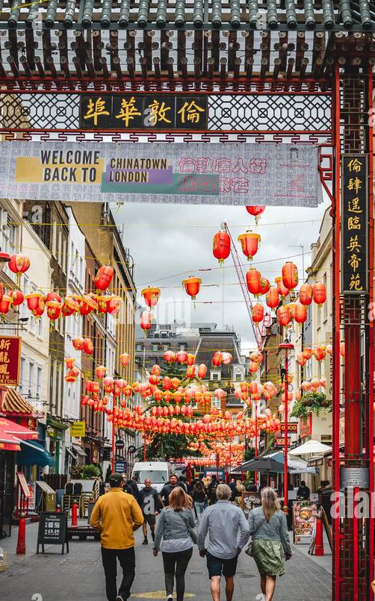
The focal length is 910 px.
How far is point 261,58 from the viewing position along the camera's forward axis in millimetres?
11559

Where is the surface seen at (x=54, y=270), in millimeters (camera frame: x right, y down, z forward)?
(-6794, -1519, 46493)

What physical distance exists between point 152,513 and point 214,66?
56.2 ft

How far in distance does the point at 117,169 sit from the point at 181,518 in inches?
207

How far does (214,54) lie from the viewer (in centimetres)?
1145

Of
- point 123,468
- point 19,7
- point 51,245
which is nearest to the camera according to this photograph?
point 19,7

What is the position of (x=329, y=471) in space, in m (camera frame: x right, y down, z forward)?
(7.36, 8.90, 47.51)

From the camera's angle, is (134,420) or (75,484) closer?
(75,484)

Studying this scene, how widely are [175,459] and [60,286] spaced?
24811 mm

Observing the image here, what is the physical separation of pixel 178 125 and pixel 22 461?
2307cm

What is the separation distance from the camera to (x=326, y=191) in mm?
12102

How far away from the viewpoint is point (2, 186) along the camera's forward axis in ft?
39.9

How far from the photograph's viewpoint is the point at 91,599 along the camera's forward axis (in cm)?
1463

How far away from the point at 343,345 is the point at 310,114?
3.03m

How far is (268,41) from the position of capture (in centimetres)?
1121

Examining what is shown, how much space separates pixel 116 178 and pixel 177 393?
3784 centimetres

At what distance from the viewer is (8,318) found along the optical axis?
3495 cm

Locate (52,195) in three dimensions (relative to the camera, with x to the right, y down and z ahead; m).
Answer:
(-1.78, -1.38, 12.12)

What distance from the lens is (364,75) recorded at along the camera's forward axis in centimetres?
1189

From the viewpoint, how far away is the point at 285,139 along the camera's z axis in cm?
1205

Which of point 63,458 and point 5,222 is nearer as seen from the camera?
point 5,222

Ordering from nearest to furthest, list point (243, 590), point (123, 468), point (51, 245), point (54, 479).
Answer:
point (243, 590)
point (54, 479)
point (51, 245)
point (123, 468)

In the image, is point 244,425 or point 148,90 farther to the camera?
point 244,425
